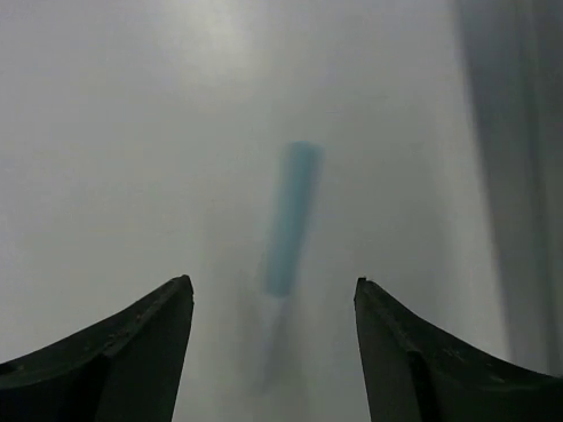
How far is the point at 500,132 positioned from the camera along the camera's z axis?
20.0cm

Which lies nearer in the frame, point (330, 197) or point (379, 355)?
point (379, 355)

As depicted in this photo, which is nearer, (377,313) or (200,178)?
(377,313)

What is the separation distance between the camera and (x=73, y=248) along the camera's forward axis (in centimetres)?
21.3

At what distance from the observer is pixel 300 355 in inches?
8.84

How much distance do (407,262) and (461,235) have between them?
2.8cm

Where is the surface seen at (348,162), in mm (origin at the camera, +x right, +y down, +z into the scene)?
(30, -21, 202)

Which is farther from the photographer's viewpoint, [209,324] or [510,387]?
[209,324]

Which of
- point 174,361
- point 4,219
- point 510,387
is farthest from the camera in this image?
point 4,219

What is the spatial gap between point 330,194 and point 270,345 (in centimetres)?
8.2

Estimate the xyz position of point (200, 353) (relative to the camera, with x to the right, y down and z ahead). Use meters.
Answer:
(-0.041, 0.073, 0.225)

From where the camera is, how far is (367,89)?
19.4 cm

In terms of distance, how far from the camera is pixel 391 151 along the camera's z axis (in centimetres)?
20.0

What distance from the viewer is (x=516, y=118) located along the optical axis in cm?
19.9

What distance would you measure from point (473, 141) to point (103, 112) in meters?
0.16

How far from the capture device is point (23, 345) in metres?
0.23

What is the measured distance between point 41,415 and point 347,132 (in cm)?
16.3

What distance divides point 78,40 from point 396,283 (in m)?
0.18

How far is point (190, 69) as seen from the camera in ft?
0.63

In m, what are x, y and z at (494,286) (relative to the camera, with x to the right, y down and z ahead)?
(0.105, 0.037, 0.215)

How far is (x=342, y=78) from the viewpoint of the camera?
193 mm

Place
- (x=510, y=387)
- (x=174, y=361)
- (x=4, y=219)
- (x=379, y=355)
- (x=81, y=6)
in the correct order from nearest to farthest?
(x=510, y=387), (x=379, y=355), (x=174, y=361), (x=81, y=6), (x=4, y=219)

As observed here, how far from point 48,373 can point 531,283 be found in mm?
216
